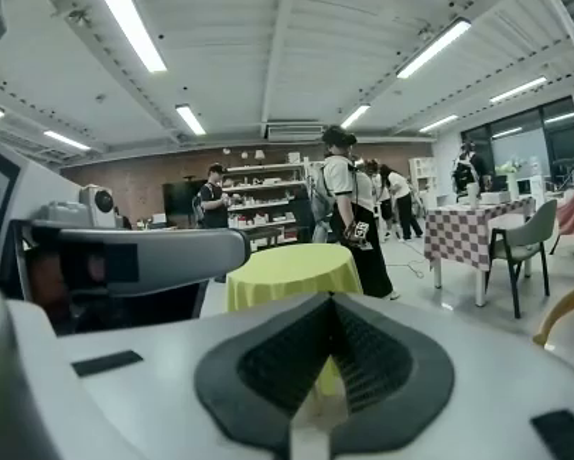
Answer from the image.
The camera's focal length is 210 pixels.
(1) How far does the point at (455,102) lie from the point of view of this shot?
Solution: Close to 294 cm.
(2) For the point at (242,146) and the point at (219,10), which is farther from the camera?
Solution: The point at (242,146) is the farther one.
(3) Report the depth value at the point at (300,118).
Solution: It's 430 cm away.
